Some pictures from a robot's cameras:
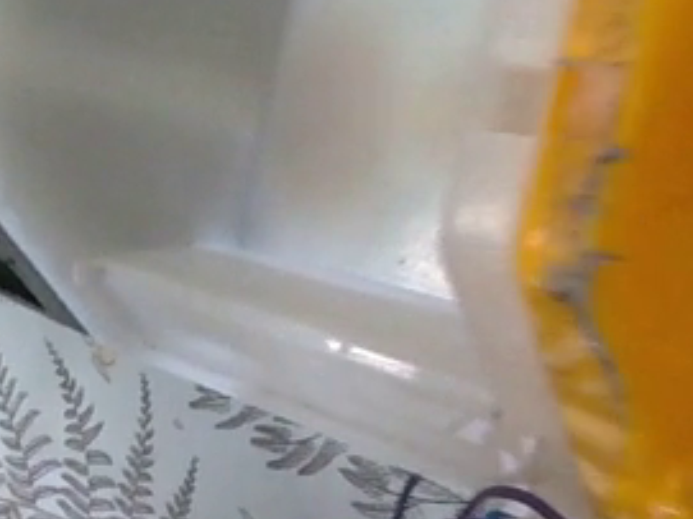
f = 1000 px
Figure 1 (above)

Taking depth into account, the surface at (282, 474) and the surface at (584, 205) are 14.2 centimeters apart.
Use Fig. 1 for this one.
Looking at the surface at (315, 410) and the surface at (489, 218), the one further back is the surface at (315, 410).
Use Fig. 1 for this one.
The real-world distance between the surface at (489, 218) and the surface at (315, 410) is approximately 7.3 centimeters.
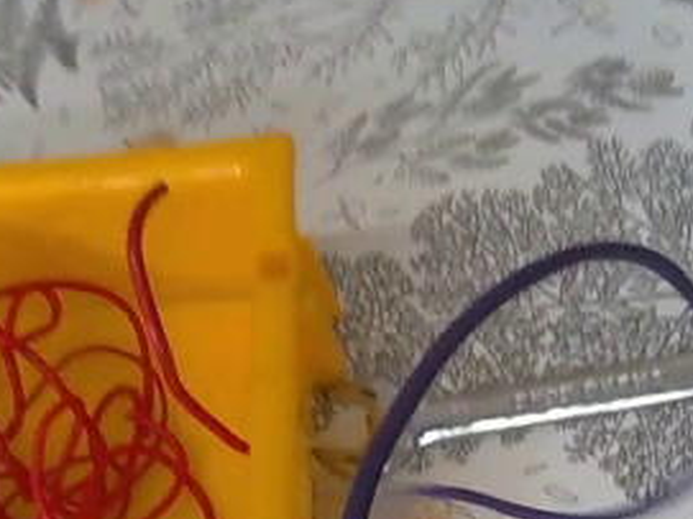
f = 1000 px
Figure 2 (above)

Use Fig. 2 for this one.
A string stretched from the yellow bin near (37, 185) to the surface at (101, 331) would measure 7.2 centimeters.
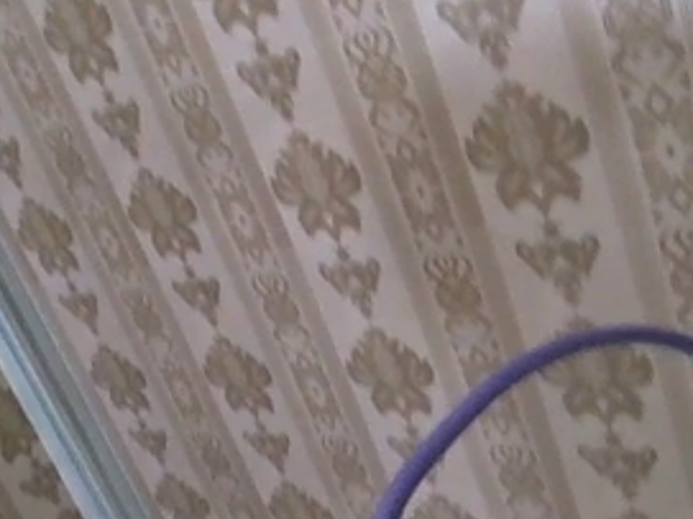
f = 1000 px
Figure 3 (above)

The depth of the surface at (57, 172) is 74.7 centimeters.
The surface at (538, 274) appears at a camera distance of 56.5 centimeters.
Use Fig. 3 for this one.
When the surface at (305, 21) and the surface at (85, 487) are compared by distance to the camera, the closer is the surface at (305, 21).
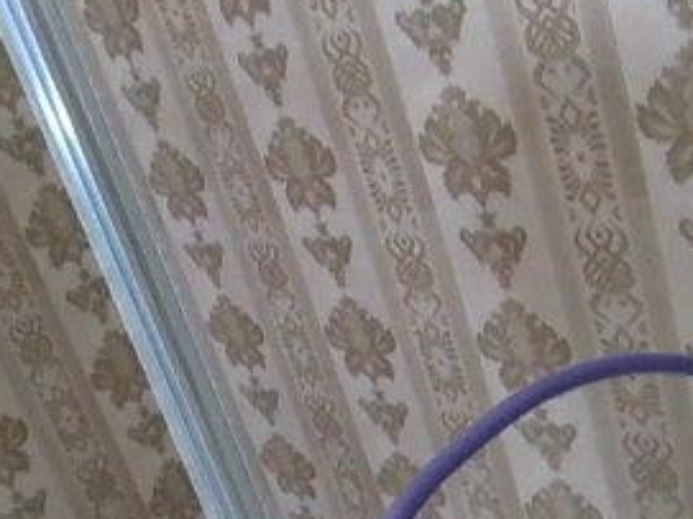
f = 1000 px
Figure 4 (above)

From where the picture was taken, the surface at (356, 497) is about 83.0 centimeters away.
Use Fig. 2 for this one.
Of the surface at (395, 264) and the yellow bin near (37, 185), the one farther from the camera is the surface at (395, 264).
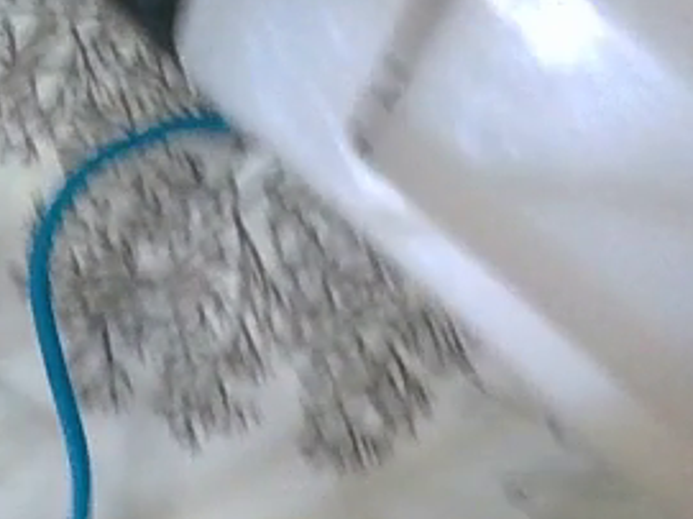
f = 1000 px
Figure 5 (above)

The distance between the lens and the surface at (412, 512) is 9.7 centimeters.
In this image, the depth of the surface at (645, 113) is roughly 5.6 centimeters.
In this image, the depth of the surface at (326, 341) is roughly 10.0 centimeters.
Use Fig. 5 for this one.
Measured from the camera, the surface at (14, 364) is 10.4 centimeters away.
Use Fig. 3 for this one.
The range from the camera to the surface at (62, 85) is 69.9 centimeters.
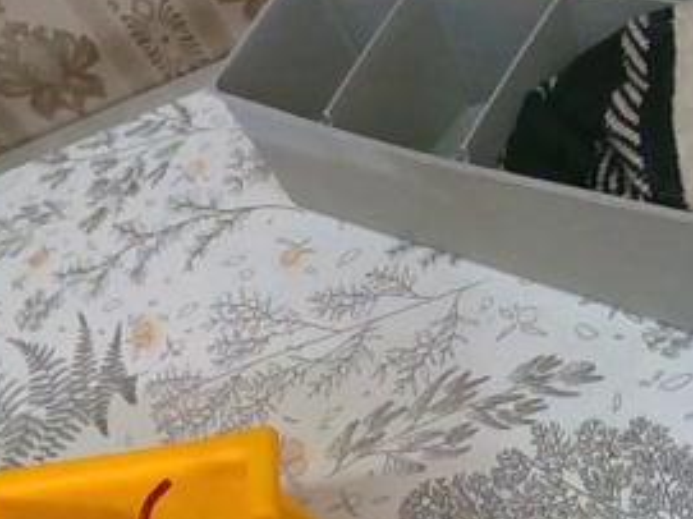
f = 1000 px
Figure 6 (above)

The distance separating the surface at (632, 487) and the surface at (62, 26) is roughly 39.0 centimeters.
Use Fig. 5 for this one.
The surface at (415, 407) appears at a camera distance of 9.8 centimeters.
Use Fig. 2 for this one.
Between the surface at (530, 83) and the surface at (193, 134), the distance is 11.0 centimeters.
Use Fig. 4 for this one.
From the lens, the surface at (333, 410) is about 79.6 centimeters away.
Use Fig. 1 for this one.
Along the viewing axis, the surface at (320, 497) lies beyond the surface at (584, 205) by 12.0 centimeters.
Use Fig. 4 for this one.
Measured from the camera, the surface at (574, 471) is 65.5 centimeters away.
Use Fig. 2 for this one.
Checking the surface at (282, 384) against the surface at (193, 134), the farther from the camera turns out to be the surface at (193, 134).
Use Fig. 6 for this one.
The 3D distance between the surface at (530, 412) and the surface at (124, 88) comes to 33.6 centimeters.
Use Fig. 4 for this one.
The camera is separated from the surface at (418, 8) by 58.3 centimeters.
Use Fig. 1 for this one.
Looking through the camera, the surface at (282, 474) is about 22.4 centimeters away.
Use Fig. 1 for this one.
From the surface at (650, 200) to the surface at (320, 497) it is 13.5 centimeters.
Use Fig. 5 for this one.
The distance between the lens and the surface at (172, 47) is 7.4 centimeters.
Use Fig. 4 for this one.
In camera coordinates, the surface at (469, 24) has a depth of 56.6 centimeters.
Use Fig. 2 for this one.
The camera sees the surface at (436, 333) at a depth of 29.3 centimeters.
